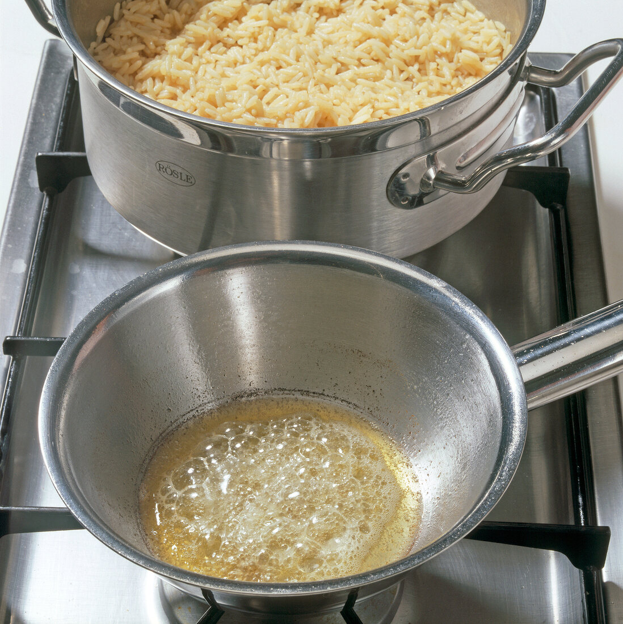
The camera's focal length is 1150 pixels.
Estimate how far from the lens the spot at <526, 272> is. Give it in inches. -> 24.5 inches.
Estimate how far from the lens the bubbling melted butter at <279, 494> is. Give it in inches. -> 20.0 inches.
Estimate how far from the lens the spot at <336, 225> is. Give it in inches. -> 22.0 inches.
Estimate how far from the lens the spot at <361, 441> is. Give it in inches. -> 21.3 inches.
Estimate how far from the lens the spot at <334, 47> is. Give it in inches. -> 24.1 inches.
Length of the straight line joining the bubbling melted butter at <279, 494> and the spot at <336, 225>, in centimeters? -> 13.5 centimeters.
